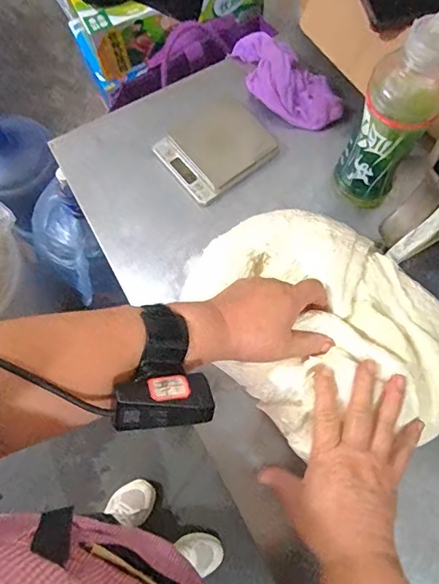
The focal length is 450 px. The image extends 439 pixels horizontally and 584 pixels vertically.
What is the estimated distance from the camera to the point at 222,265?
0.476m

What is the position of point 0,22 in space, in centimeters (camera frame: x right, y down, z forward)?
(-90.7, -111.5, 186.1)

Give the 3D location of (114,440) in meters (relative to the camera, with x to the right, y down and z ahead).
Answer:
(-0.277, 0.392, 1.188)

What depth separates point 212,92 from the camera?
0.583 metres

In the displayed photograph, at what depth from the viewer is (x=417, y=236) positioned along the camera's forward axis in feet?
1.483

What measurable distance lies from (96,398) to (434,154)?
313 mm

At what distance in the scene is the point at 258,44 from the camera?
0.596 metres

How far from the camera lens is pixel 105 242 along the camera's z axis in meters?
0.538

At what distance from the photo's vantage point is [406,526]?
17.62 inches

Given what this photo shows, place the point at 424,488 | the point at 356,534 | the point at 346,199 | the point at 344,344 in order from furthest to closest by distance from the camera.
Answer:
the point at 346,199 → the point at 424,488 → the point at 344,344 → the point at 356,534

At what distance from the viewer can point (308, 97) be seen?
0.562 m

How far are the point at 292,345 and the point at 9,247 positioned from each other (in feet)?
2.759

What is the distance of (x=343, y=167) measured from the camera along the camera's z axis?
0.515m

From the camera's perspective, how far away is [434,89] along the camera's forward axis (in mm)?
381

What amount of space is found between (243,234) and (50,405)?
0.275 m

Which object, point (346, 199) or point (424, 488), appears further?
point (346, 199)

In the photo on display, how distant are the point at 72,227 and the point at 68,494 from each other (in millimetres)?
688

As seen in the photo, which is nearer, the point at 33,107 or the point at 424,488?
the point at 424,488

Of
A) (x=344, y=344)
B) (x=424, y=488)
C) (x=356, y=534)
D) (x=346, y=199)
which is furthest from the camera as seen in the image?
(x=346, y=199)

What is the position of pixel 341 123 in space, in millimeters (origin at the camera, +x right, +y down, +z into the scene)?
(156, -216, 574)

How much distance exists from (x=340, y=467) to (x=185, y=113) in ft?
1.503

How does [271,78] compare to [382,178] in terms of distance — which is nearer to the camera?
[382,178]

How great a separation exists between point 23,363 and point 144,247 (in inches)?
10.71
